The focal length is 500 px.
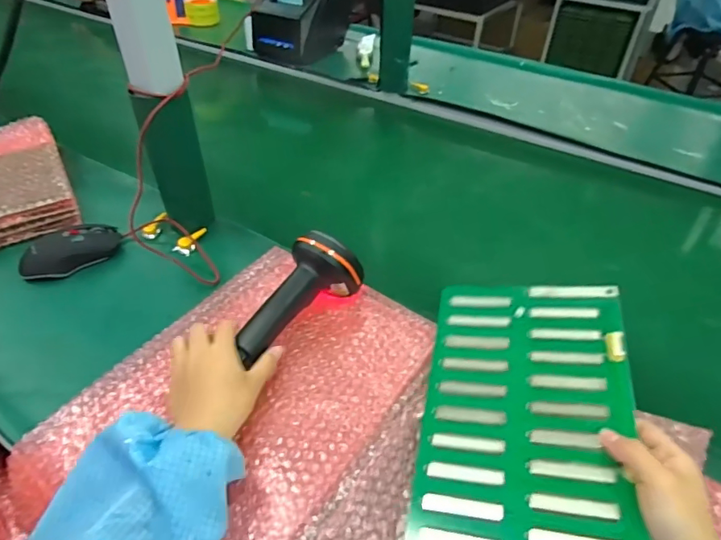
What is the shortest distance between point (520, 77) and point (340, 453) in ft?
3.177

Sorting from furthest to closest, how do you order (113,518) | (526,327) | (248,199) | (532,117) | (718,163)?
(718,163) → (532,117) → (248,199) → (526,327) → (113,518)

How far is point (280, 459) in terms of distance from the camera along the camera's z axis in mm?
422

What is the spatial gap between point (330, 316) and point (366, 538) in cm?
22.8

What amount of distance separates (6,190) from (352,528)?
0.619 metres

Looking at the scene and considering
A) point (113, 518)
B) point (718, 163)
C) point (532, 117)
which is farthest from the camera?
point (718, 163)

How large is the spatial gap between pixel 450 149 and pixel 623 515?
671 mm

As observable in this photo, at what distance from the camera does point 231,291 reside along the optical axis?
56.4 centimetres

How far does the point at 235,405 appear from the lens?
1.342ft

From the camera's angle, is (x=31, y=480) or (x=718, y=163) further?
(x=718, y=163)

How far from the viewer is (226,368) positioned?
16.83 inches

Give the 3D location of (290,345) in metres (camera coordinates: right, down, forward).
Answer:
(-0.073, 0.079, 0.512)

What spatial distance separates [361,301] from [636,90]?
906 mm

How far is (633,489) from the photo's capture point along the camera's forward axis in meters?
0.363

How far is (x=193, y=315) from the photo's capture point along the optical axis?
1.759 ft

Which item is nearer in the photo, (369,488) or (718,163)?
(369,488)

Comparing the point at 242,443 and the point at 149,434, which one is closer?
the point at 149,434

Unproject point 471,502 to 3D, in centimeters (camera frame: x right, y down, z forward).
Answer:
(8.6, 18.0, 38.5)

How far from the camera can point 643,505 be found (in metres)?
0.351

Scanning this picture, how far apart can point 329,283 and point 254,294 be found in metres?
0.094

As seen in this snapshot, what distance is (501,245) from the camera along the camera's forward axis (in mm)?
702

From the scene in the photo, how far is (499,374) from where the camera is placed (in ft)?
1.491

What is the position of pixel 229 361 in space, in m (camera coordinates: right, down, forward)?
(-0.115, 0.081, 0.434)
